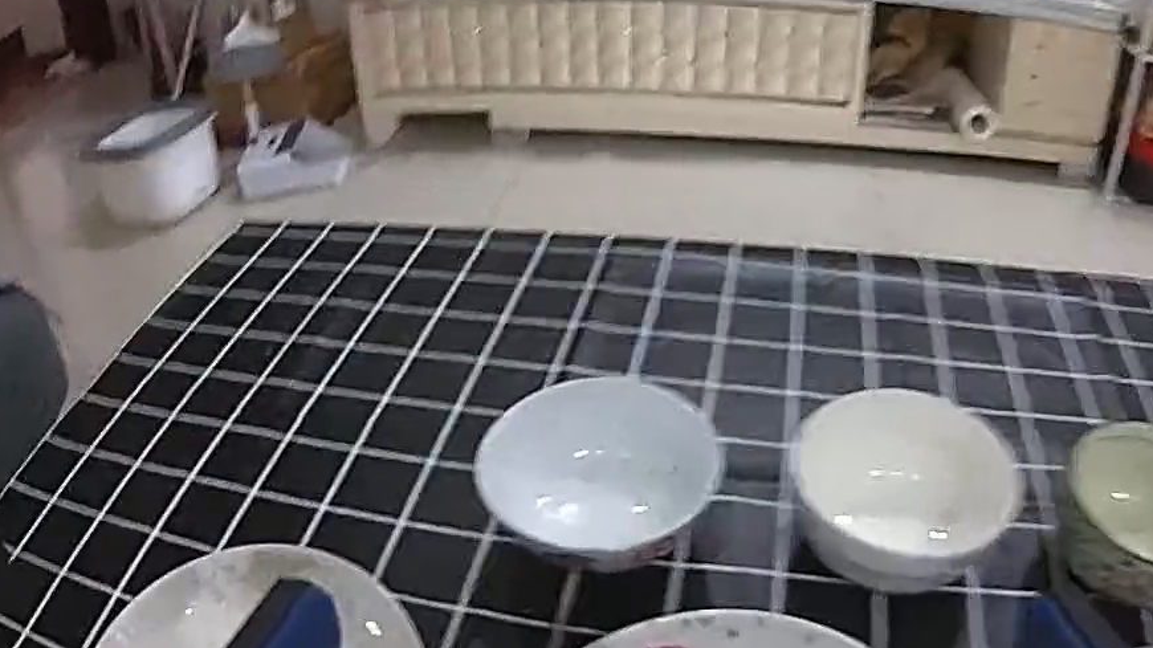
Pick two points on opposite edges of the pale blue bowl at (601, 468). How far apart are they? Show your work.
Actual size ≈ 10.2 cm
Opposite edges: (525, 399), (675, 536)
Size in the image = sqrt((675 - 525)^2 + (536 - 399)^2) = 203 px
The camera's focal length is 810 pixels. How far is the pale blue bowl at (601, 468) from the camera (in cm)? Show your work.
Distance from the camera = focal length * actual size / size in the image = 810 * 10.2 / 203 = 40.7 cm
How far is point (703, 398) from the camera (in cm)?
48.7
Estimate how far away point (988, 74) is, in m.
1.670
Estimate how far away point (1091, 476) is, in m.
0.383
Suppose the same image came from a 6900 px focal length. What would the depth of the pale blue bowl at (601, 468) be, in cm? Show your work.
Distance from the camera = focal length * actual size / size in the image = 6900 * 10.2 / 203 = 346.7 cm
